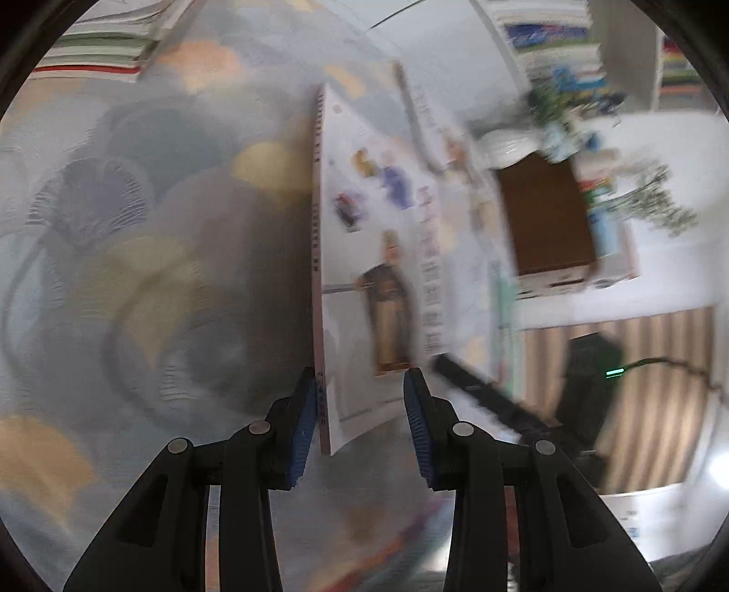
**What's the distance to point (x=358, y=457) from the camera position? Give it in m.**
0.159m

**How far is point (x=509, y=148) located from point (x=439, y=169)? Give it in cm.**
35.2cm

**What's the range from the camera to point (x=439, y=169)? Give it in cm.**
31.3cm

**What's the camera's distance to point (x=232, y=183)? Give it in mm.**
116mm

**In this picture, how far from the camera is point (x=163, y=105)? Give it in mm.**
84mm

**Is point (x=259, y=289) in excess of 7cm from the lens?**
yep

